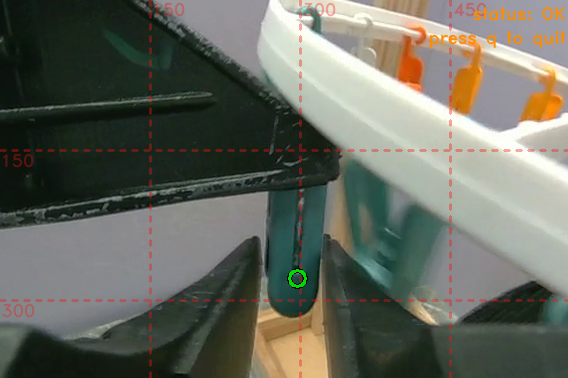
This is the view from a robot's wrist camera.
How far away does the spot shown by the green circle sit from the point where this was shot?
Roughly 5.0 in.
